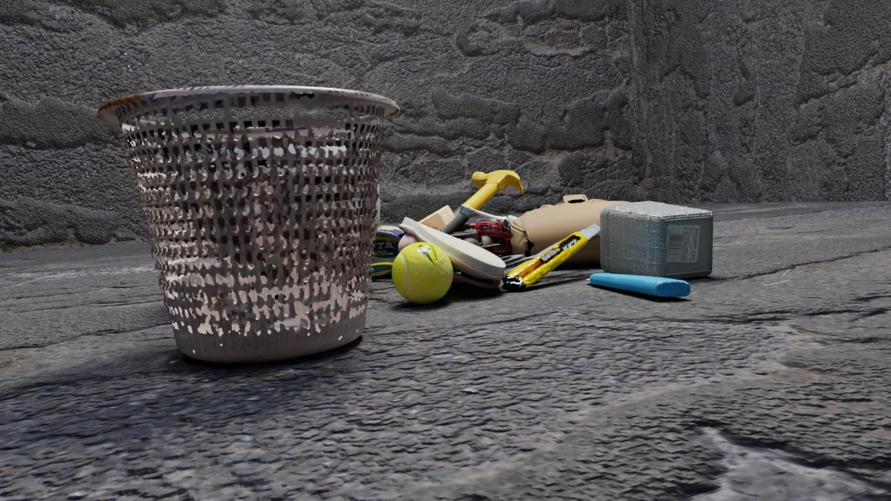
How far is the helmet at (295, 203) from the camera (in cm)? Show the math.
Edge pixels: (216, 207), (379, 207)
Real size across the view ~ 20.0 cm
Size in pixels = 379 - 216 = 163 px
Focal length ~ 640 px
Distance = focal length * real size / size in pixels = 640 * 20.0 / 163 = 78.5 cm
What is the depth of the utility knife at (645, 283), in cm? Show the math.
Edge pixels: (589, 280), (690, 290)
Real size across the view ~ 10.8 cm
Size in pixels = sqrt((690 - 589)**2 + (290 - 280)**2) = 101 px
Distance = focal length * real size / size in pixels = 640 * 10.8 / 101 = 68.4 cm
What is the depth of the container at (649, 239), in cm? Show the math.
Edge pixels: (599, 234), (712, 244)
Real size across the view ~ 13.8 cm
Size in pixels = sqrt((712 - 599)**2 + (244 - 234)**2) = 113 px
Distance = focal length * real size / size in pixels = 640 * 13.8 / 113 = 78.2 cm
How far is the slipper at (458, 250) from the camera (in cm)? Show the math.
Edge pixels: (398, 225), (505, 270)
Real size across the view ~ 14.8 cm
Size in pixels = sqrt((505 - 398)**2 + (270 - 225)**2) = 116 px
Distance = focal length * real size / size in pixels = 640 * 14.8 / 116 = 81.7 cm
